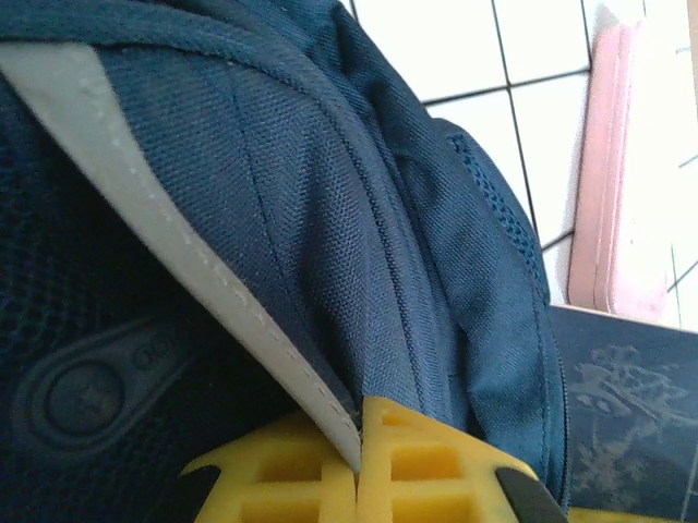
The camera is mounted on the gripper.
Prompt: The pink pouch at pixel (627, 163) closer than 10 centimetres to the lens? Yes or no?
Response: No

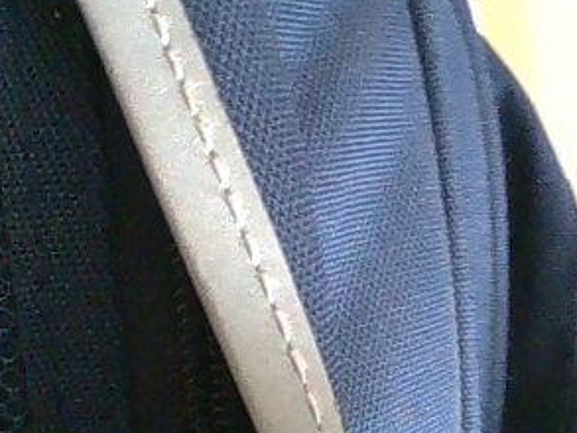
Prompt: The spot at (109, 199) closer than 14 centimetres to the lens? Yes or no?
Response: Yes

